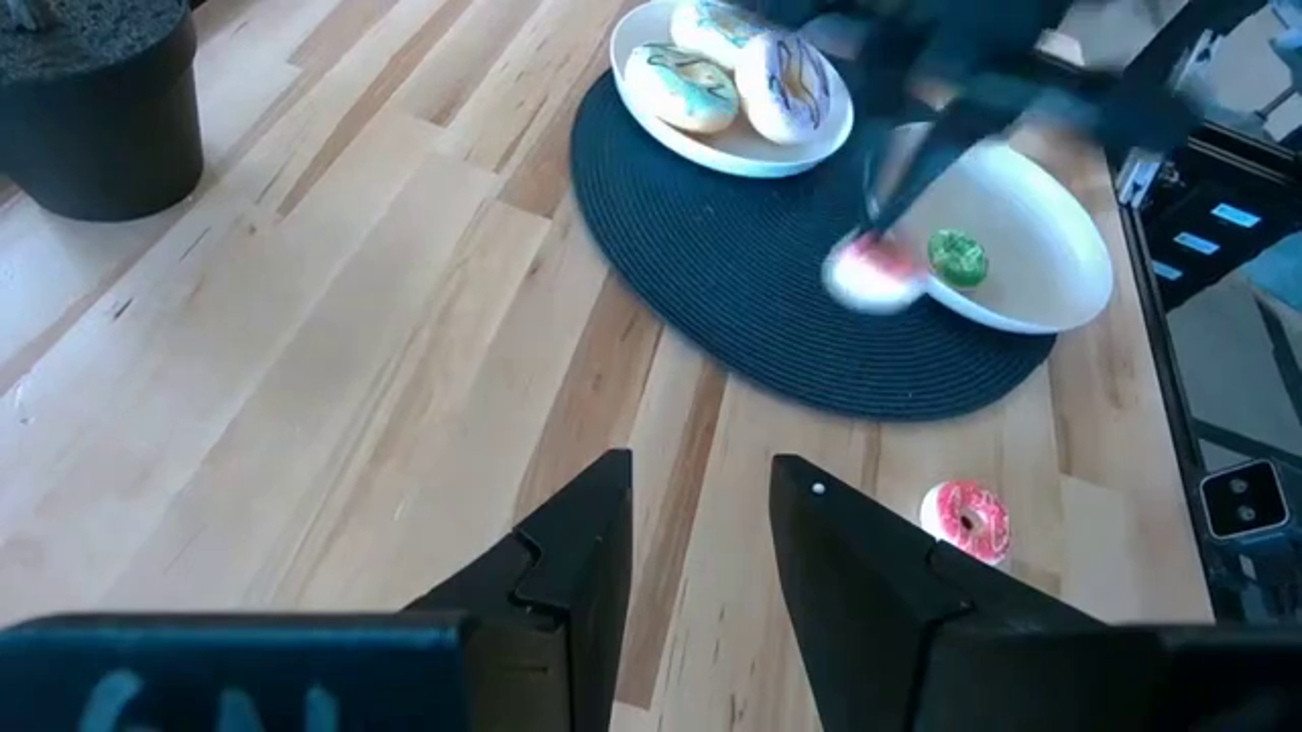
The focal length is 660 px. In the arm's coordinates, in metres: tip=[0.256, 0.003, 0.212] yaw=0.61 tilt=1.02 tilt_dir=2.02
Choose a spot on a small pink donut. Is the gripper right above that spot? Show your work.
Small pink donut: pixel (961, 515)
Going straight down, the gripper lands at: (555, 716)
Offset right in the picture ≈ 0.210 m
Offset up in the picture ≈ 0.103 m
Picture right, in the arm's axes = (cos(yaw), sin(yaw)) = (cos(0.61), sin(0.61)) = (0.820, 0.573)
Picture up, in the arm's axes = (-sin(yaw), cos(yaw)) = (-0.573, 0.820)
Move = offset right × picture right + offset up × picture up = 0.210 × (0.820, 0.573) + 0.103 × (-0.573, 0.820) = (0.113, 0.205) m
New position = tip + move = (0.256, 0.003) + (0.113, 0.205) = (0.369, 0.208) m
Distance to move = √(0.113² + 0.205²) = 0.234 m
Lined up (within 0.02 m)? 0.234 ≥ 0.02, so no
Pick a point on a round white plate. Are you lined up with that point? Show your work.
Round white plate: pixel (729, 151)
Going straight down, the gripper lands at: (555, 716)
Offset right in the picture ≈ 0.088 m
Offset up in the picture ≈ 0.365 m
Picture right, in the arm's axes = (cos(yaw), sin(yaw)) = (cos(0.61), sin(0.61)) = (0.820, 0.573)
Picture up, in the arm's axes = (-sin(yaw), cos(yaw)) = (-0.573, 0.820)
Move = offset right × picture right + offset up × picture up = 0.088 × (0.820, 0.573) + 0.365 × (-0.573, 0.820) = (-0.137, 0.350) m
New position = tip + move = (0.256, 0.003) + (-0.137, 0.350) = (0.119, 0.353) m
Distance to move = √((-0.137)² + 0.350²) = 0.376 m
Lined up (within 0.02 m)? 0.376 ≥ 0.02, so no
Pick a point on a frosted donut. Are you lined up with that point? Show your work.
Frosted donut: pixel (680, 88)
Going straight down, the gripper lands at: (555, 716)
Offset right in the picture ≈ 0.044 m
Offset up in the picture ≈ 0.382 m
Picture right, in the arm's axes = (cos(yaw), sin(yaw)) = (cos(0.61), sin(0.61)) = (0.820, 0.573)
Picture up, in the arm's axes = (-sin(yaw), cos(yaw)) = (-0.573, 0.820)
Move = offset right × picture right + offset up × picture up = 0.044 × (0.820, 0.573) + 0.382 × (-0.573, 0.820) = (-0.183, 0.338) m
New position = tip + move = (0.256, 0.003) + (-0.183, 0.338) = (0.073, 0.341) m
Distance to move = √((-0.183)² + 0.338²) = 0.384 m
Lined up (within 0.02 m)? 0.384 ≥ 0.02, so no
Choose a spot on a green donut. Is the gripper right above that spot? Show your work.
Green donut: pixel (957, 255)
Going straight down, the gripper lands at: (555, 716)
Offset right in the picture ≈ 0.258 m
Offset up in the picture ≈ 0.303 m
Picture right, in the arm's axes = (cos(yaw), sin(yaw)) = (cos(0.61), sin(0.61)) = (0.820, 0.573)
Picture up, in the arm's axes = (-sin(yaw), cos(yaw)) = (-0.573, 0.820)
Move = offset right × picture right + offset up × picture up = 0.258 × (0.820, 0.573) + 0.303 × (-0.573, 0.820) = (0.038, 0.396) m
New position = tip + move = (0.256, 0.003) + (0.038, 0.396) = (0.294, 0.399) m
Distance to move = √(0.038² + 0.396²) = 0.398 m
Lined up (within 0.02 m)? 0.398 ≥ 0.02, so no
